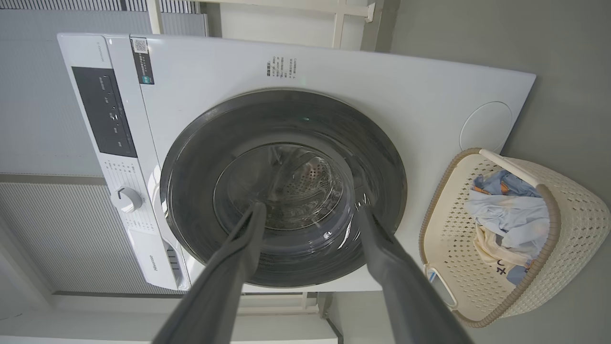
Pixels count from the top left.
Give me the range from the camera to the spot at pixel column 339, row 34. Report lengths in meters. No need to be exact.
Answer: About 1.05 m.
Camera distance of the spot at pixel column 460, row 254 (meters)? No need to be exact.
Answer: About 0.51 m.
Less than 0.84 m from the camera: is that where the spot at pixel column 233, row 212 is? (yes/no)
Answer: Yes.
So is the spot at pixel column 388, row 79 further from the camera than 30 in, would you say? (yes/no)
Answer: No.
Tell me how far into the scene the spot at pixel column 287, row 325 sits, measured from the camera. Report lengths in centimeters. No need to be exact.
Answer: About 167 cm.
